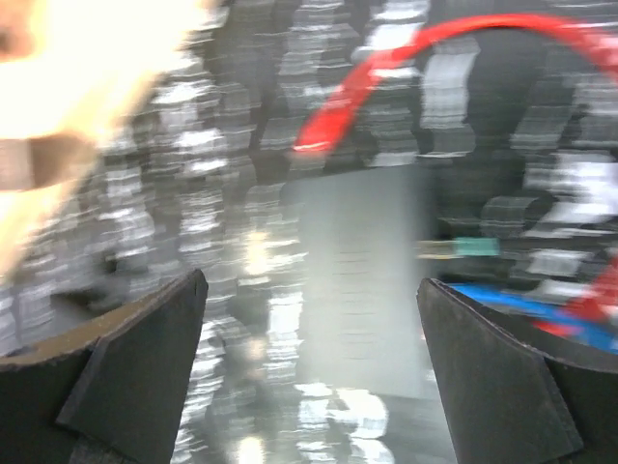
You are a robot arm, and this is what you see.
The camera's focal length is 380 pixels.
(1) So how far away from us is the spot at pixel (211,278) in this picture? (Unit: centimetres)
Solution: 36.8 centimetres.
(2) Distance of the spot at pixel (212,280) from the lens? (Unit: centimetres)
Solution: 36.8 centimetres.
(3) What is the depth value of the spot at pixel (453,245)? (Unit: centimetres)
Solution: 26.1 centimetres.
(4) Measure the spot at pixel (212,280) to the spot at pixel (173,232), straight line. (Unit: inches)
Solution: 2.7 inches.
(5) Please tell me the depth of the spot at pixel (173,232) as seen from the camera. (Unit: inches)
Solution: 15.3 inches.
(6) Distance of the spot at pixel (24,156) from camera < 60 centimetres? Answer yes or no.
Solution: Yes.
